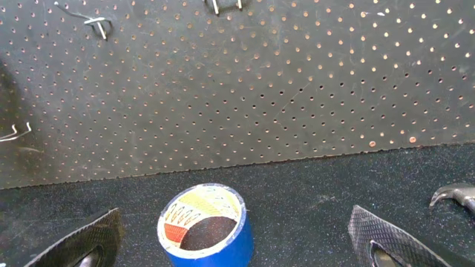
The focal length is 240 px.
Input: The blue tape roll at x=230, y=253 doesn't move. Which way, right or left, does the hammer at x=457, y=191 need to travel in the image to reach it?
Output: left
Input: With the blue tape roll at x=230, y=253 as the fixed target, is the hammer at x=457, y=191 moved down or up in the image?
Output: down
